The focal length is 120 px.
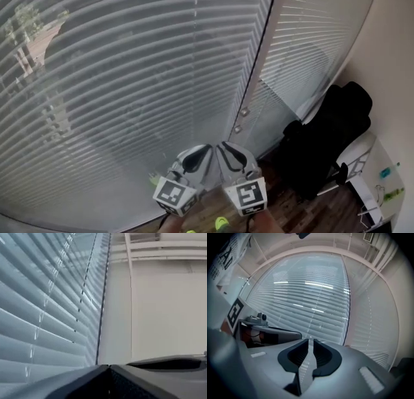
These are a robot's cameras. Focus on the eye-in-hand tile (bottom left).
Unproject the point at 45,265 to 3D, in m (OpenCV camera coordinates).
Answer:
(-0.080, -0.067, 0.146)

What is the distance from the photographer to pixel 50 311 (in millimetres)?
160

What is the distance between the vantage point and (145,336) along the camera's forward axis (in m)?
1.590

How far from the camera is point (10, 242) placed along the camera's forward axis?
3.61 inches

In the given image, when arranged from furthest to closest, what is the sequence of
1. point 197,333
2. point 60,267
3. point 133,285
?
1. point 133,285
2. point 197,333
3. point 60,267

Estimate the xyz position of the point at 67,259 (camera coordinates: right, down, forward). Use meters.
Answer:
(-0.065, -0.099, 0.195)

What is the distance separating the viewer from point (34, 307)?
0.134 meters

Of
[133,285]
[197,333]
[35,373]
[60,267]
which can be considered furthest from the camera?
[133,285]

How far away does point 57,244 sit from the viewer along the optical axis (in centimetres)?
16.7

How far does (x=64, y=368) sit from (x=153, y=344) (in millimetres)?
1561

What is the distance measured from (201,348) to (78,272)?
6.149ft

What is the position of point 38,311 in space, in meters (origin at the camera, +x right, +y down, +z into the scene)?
(-0.081, -0.004, 0.140)

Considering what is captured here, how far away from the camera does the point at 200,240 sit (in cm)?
140.1

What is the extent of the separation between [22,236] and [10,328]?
0.102 meters

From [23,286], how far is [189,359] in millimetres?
212

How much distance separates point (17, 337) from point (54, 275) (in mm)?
102

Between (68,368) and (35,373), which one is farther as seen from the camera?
(68,368)

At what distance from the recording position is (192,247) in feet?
5.022

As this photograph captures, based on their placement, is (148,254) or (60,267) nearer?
(60,267)

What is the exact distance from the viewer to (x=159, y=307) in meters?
1.699

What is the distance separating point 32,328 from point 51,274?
8.0cm

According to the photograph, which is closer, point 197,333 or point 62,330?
point 62,330

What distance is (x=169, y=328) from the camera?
156.4 cm
